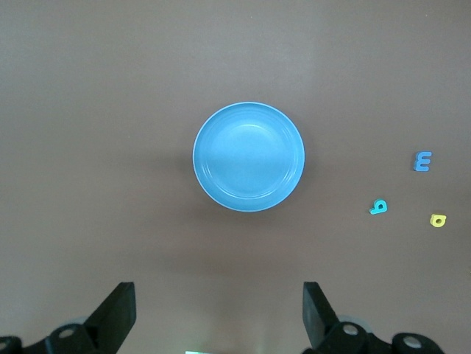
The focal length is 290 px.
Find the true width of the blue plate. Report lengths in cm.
roughly 19 cm
